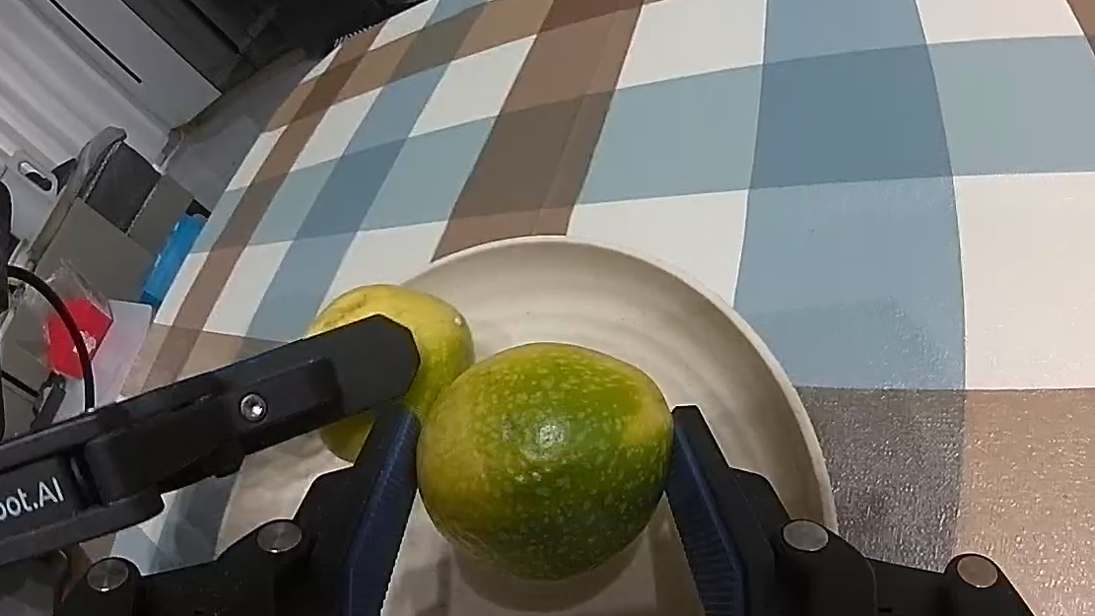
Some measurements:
Prompt: Not the length, the width: how wide is the green-yellow fruit at (546, 452)?
Options: 0.046 metres | 0.085 metres
Response: 0.046 metres

Prompt: Quick one: depth of the green-yellow fruit at (546, 452)?
Options: 0.051 metres | 0.101 metres
Response: 0.101 metres

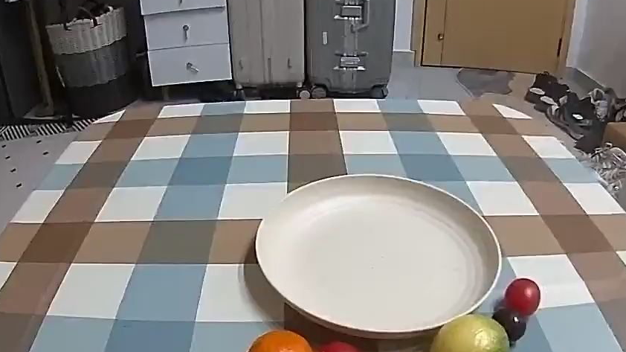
Prompt: Not the length, the width: how wide is the cream plate?
Options: 0.198 metres | 0.621 metres | 0.351 metres | 1.099 metres
Response: 0.198 metres

Prompt: Quick one: depth of the cream plate?
Options: 0.383 metres | 0.256 metres
Response: 0.383 metres

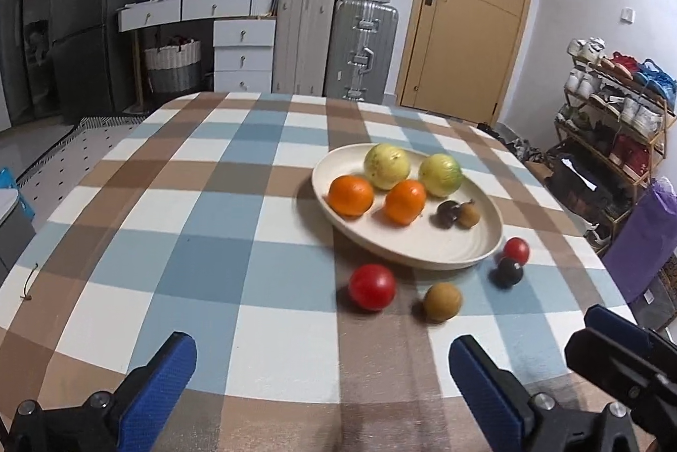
Prompt: Not the length, the width: how wide is the red tomato at (373, 286)?
Options: 0.032 metres | 0.061 metres | 0.016 metres
Response: 0.032 metres

Prompt: Quick one: depth of the small yellow fruit at (442, 299)?
Options: 0.071 metres | 0.196 metres | 0.118 metres
Response: 0.196 metres

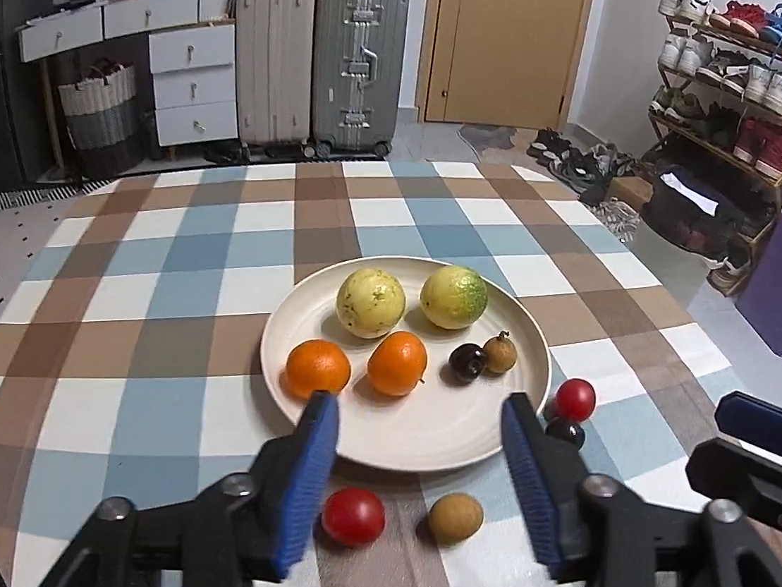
Prompt: Quick one: depth of the tangerine at (398, 364)?
Options: 0.262 metres | 0.085 metres | 0.149 metres
Response: 0.262 metres

